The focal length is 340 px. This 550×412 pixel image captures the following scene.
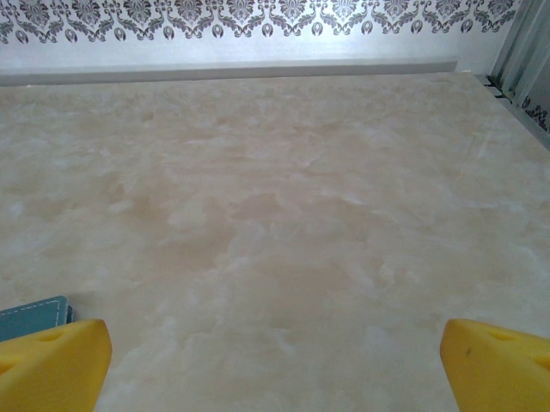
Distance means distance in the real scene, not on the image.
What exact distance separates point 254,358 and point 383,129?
0.242 meters

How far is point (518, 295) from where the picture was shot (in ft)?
0.643

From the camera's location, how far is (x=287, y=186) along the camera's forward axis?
26.7cm

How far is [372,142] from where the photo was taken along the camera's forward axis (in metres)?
0.306

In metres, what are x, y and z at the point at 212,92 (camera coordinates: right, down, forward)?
(-0.071, -0.133, 0.381)

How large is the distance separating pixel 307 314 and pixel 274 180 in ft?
0.386

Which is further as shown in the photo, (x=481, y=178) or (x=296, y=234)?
(x=481, y=178)

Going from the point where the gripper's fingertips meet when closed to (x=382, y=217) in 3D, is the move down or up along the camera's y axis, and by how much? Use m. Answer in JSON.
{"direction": "up", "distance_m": 0.030}

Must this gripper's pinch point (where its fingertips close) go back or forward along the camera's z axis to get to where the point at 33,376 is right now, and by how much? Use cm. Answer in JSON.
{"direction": "back", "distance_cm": 2.8}

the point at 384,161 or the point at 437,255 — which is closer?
the point at 437,255

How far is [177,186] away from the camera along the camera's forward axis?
0.270 meters

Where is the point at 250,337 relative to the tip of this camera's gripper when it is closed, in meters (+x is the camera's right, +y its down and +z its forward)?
(-0.014, 0.034, 0.089)

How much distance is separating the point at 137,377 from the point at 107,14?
15.73 inches

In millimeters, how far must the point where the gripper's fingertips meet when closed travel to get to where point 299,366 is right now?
90

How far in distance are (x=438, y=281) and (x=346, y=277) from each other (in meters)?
0.056

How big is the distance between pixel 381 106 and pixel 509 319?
23.8 cm

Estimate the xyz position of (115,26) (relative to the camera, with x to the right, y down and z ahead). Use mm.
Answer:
(-189, -217, 395)

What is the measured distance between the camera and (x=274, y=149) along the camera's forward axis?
0.991ft

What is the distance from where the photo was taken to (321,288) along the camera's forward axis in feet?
0.664

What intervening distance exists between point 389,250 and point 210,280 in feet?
0.384

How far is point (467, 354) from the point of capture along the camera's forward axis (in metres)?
0.082

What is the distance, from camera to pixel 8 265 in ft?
0.716

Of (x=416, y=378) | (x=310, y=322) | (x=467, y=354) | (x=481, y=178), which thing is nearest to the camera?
(x=467, y=354)

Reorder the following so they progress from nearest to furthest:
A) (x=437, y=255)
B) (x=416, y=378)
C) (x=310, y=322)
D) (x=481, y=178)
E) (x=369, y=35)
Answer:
(x=416, y=378), (x=310, y=322), (x=437, y=255), (x=481, y=178), (x=369, y=35)

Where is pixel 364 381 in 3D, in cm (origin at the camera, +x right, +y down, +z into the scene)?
(4.4, 8.5, 16.5)

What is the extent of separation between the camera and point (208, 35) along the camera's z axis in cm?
40.5

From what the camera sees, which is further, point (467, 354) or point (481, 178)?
point (481, 178)
